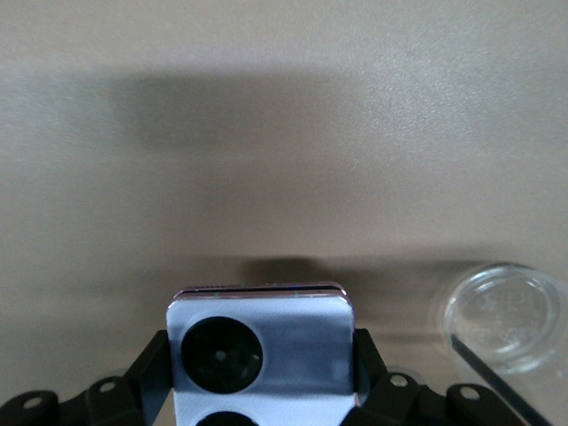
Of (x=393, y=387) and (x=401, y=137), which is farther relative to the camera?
(x=401, y=137)

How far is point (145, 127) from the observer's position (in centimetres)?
16.0

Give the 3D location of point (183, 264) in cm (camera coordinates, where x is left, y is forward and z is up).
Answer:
(5.5, 18.2, -2.7)

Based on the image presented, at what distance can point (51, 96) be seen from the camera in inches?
6.20

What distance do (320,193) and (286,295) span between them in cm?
5.4

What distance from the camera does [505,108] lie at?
0.15 metres

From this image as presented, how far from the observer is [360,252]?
0.571 feet

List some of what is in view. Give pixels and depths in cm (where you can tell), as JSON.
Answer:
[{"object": "pale lilac phone", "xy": [259, 351], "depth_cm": 13.6}, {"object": "clear round dish", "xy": [505, 315]}]

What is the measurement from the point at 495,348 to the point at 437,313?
0.133 ft

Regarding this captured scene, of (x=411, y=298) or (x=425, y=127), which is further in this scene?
(x=411, y=298)

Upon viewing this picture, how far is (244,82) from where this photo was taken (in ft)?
0.50

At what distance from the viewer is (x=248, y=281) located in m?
0.18

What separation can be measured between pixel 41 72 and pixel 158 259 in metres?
0.10

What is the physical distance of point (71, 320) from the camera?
0.20 m

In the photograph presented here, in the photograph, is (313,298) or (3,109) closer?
(313,298)

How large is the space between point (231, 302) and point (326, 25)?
12.1cm

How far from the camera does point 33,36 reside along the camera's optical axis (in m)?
0.15

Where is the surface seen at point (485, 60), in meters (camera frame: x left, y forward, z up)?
(-0.084, 0.145, 0.065)
